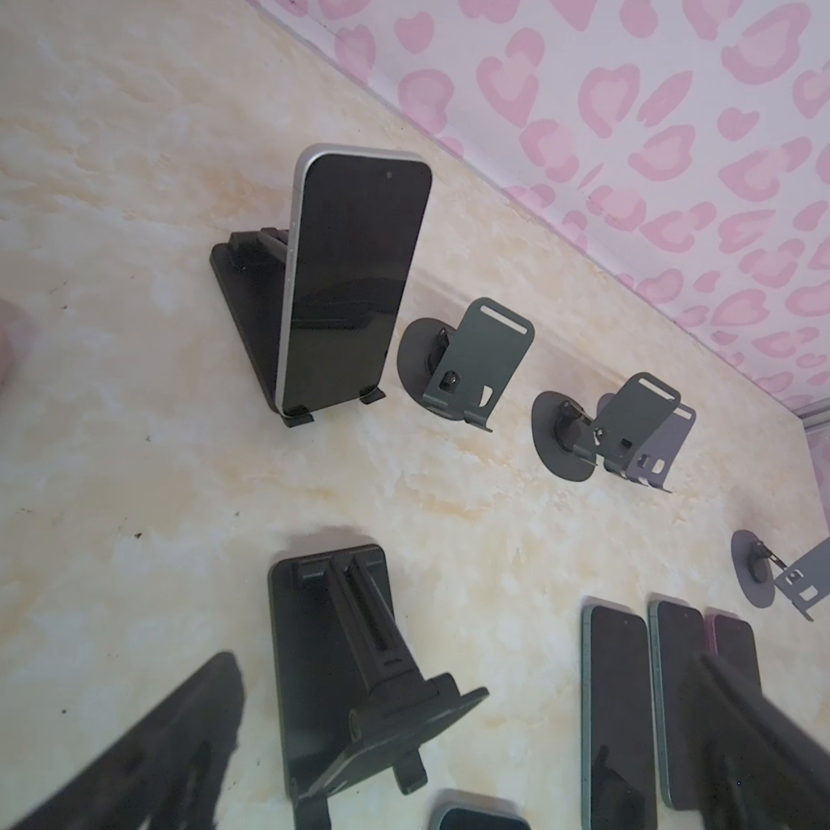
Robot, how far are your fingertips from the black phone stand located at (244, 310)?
approximately 0.275 m
